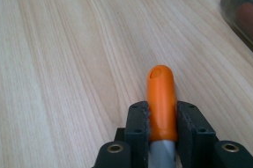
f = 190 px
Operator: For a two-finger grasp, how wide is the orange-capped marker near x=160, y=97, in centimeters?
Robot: 1.3cm
